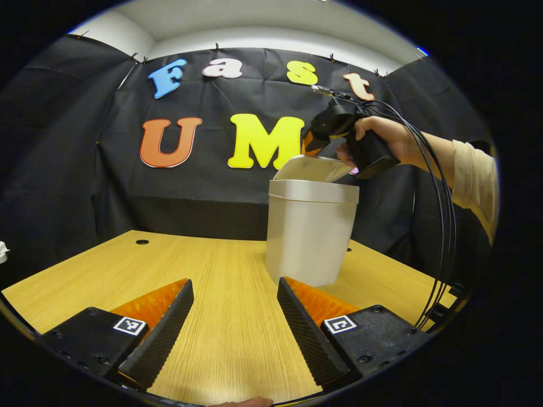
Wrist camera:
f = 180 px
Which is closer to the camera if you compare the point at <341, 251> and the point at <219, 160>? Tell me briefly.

That's the point at <341, 251>.

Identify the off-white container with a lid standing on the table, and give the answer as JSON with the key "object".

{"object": "bin"}

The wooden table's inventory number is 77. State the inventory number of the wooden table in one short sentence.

The wooden table's inventory number is 77.

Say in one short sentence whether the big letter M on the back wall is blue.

No, the big letter M is yellow.

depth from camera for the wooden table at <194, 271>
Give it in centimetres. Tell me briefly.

Close to 39.5 cm.

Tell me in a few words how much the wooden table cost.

Can't tell from the photo.

